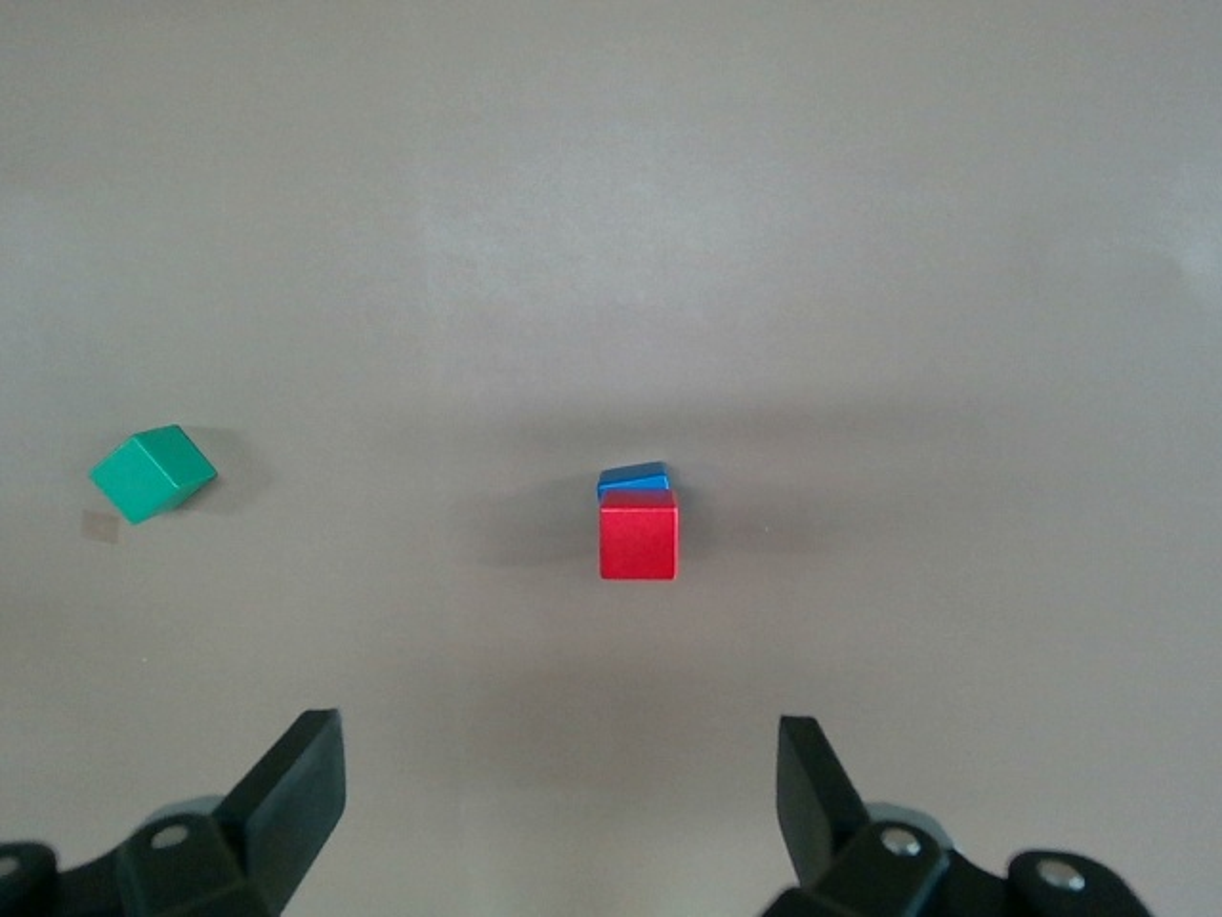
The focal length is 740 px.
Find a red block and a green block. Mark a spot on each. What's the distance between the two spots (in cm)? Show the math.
Red block: at (638, 520), depth ≈ 46.5 cm
Green block: at (159, 467), depth ≈ 52.0 cm
Gap in the image plane ≈ 34.0 cm
Depth gap = 52.0 − 46.5 = 5.5 cm
Distance = √(gap in the image plane² + depth gap²) = √(34.0² + 5.5²) = 34.4 cm
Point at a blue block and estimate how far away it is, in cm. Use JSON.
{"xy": [652, 476], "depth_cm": 52.0}
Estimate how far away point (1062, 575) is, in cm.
56.6
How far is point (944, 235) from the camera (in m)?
0.520
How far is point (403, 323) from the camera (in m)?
0.544
